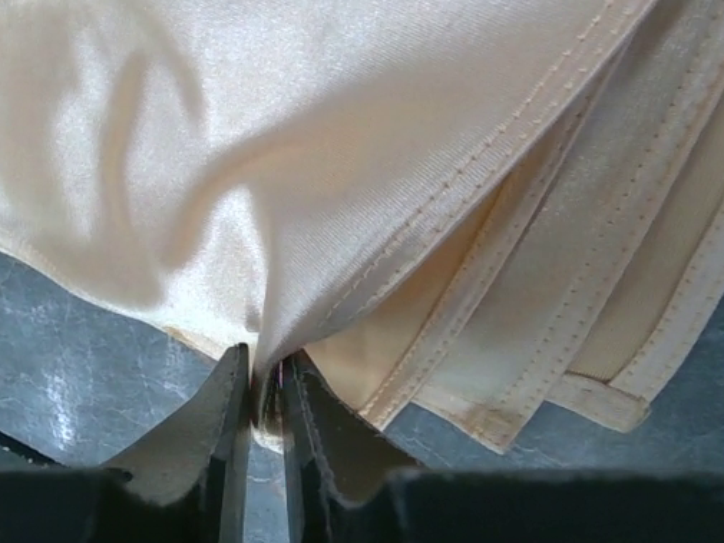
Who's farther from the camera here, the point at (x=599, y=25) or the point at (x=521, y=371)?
The point at (x=521, y=371)
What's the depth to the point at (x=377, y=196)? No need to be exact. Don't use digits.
Fourteen centimetres
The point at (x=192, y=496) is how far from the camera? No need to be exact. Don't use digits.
Six centimetres
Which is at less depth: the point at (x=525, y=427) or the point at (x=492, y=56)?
The point at (x=492, y=56)
